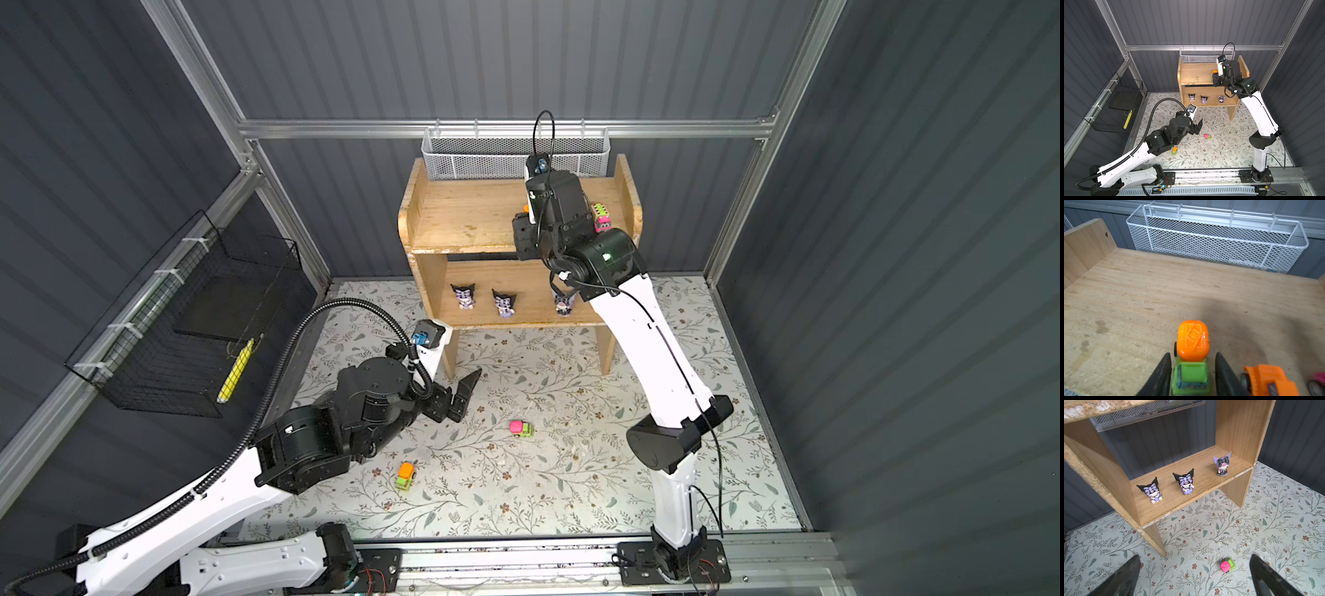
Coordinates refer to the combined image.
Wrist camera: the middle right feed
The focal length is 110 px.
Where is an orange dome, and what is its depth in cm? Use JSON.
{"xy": [1191, 353], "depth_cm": 7.8}
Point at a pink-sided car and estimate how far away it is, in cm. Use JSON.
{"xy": [1324, 383], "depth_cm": 8.5}
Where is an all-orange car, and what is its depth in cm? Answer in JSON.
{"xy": [1269, 381], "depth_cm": 7.6}
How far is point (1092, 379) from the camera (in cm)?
9.7
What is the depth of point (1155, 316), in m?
0.135
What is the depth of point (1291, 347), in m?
0.113
